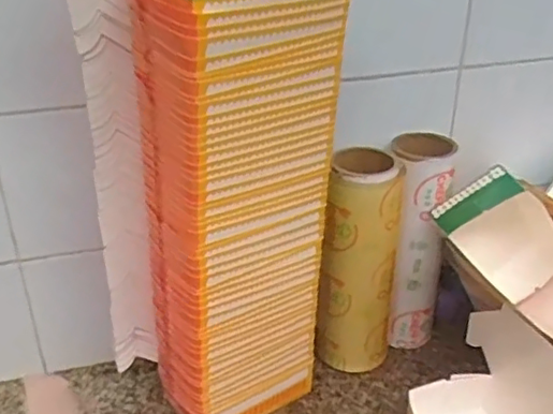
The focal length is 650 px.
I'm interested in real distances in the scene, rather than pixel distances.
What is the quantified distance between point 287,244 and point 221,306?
105mm

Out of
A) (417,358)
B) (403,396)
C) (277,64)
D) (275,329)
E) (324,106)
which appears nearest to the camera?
(277,64)

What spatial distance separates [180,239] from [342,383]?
1.276ft

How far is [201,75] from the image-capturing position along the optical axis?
558 millimetres

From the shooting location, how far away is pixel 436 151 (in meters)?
0.888

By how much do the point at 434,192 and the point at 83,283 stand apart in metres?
0.492

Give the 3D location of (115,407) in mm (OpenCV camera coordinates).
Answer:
(-222, 275, 884)

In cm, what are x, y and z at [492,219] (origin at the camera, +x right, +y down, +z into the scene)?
(29.3, 1.7, 89.1)

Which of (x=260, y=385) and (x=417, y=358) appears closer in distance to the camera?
(x=260, y=385)

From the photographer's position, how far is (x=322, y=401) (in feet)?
2.933

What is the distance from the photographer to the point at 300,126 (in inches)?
26.47

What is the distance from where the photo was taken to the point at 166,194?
665 mm

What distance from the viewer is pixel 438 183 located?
87.0cm

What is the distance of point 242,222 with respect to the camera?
69.0 cm

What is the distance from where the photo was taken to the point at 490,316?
86.6cm

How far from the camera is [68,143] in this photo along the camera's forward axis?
739 mm

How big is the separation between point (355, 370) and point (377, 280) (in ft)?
0.500

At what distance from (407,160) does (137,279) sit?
0.371 meters

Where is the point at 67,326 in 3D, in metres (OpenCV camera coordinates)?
(-0.299, 0.171, 0.916)

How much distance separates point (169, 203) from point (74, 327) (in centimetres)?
35.7

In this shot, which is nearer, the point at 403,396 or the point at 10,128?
the point at 10,128

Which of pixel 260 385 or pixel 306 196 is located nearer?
pixel 306 196

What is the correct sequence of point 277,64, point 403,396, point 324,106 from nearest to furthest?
point 277,64 < point 324,106 < point 403,396
